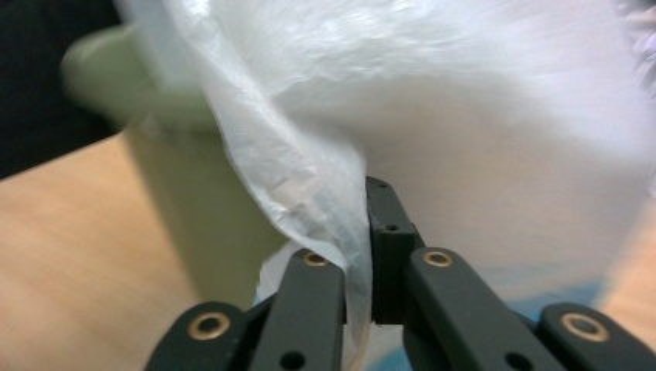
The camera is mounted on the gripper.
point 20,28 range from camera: 90.6 centimeters
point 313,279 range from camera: 6.5 centimeters
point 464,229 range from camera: 14.3 centimeters
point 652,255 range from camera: 33.2 centimeters
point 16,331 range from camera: 25.3 centimeters
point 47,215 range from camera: 37.0 centimeters
